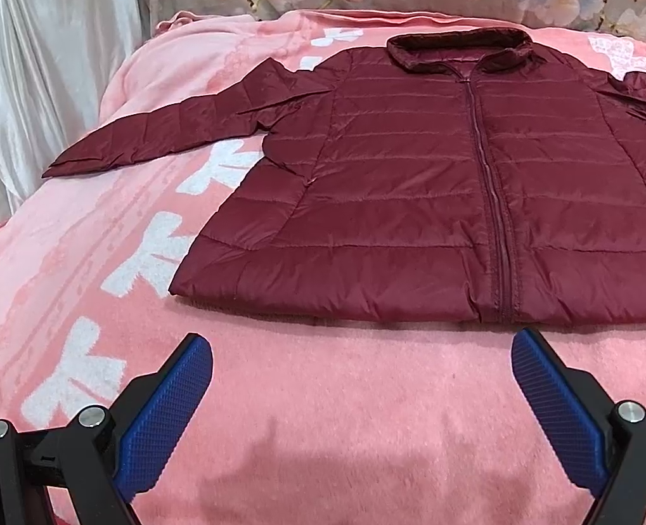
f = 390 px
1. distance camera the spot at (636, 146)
31.7 cm
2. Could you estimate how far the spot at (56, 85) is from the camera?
51.9 cm
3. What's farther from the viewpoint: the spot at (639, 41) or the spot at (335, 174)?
The spot at (639, 41)
